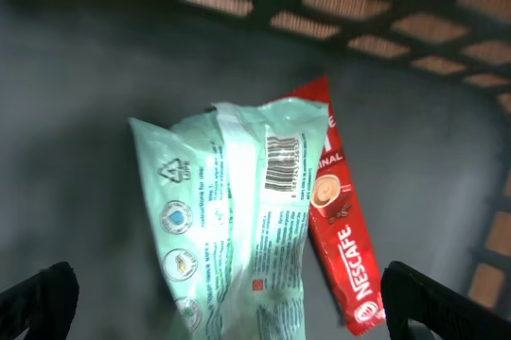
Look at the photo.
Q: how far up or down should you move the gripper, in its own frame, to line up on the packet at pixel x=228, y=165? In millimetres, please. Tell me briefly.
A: You'd move 23 mm up.
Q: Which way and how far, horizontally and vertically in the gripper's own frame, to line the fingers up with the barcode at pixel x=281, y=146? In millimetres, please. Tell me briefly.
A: Go 21 mm to the right and 26 mm up.
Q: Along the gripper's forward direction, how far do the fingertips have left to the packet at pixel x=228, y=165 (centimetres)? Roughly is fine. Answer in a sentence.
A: Only counting the approach direction, the packet at pixel x=228, y=165 is forward of the fingertip plane by 3 cm.
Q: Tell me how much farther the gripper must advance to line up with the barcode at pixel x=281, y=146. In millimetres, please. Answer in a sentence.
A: The along-axis distance from the fingertips to the barcode at pixel x=281, y=146 works out to 46 mm.
